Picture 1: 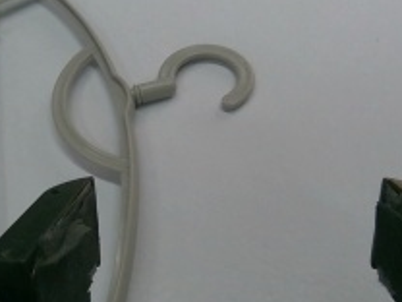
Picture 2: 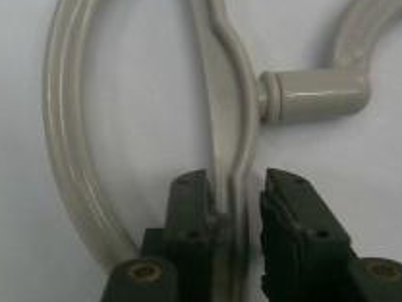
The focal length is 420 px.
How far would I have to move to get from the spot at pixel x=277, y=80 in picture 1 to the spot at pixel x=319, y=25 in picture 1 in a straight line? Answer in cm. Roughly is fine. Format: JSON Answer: {"answer_cm": 7}
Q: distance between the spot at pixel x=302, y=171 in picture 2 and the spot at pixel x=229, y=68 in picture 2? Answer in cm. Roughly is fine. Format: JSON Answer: {"answer_cm": 3}
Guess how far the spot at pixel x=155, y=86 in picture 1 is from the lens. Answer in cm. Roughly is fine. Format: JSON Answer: {"answer_cm": 28}
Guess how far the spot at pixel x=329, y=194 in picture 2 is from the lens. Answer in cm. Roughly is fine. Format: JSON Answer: {"answer_cm": 11}
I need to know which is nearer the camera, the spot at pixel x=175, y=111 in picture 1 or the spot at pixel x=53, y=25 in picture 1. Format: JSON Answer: {"answer": "spot at pixel x=175, y=111 in picture 1"}
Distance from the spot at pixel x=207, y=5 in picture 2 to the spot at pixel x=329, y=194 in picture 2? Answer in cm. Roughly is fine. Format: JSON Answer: {"answer_cm": 5}
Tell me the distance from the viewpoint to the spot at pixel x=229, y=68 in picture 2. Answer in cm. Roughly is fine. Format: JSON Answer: {"answer_cm": 10}
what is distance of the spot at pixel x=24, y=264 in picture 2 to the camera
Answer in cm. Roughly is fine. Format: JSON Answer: {"answer_cm": 9}
